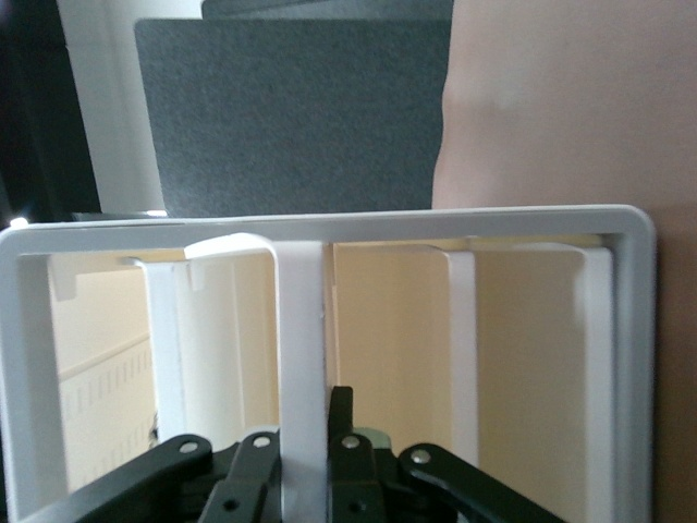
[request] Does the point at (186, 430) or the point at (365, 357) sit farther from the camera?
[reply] the point at (365, 357)
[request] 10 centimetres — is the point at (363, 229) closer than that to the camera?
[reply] no
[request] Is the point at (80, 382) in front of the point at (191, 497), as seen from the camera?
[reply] no
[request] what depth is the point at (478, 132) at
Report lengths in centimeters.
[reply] 42.6 centimetres
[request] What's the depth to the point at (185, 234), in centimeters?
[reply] 17.7 centimetres
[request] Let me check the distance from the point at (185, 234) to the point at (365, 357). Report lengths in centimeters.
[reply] 10.4 centimetres
